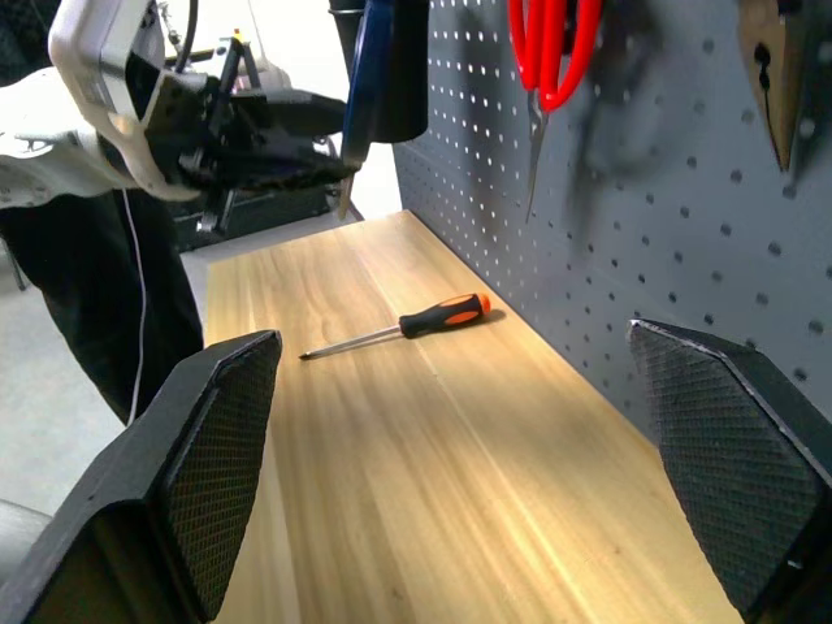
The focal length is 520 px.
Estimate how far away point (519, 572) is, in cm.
27.1
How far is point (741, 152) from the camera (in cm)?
20.8
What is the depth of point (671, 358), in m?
0.088
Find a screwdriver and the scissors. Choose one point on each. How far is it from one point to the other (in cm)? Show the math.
Screwdriver: at (460, 311), depth ≈ 47.3 cm
Scissors: at (536, 39), depth ≈ 26.7 cm
Offset across the image ≈ 14.3 cm
Depth offset = 47.3 − 26.7 = 20.6 cm
Total distance = √(offset across the image² + depth offset²) = √(14.3² + 20.6²) = 25.1 cm
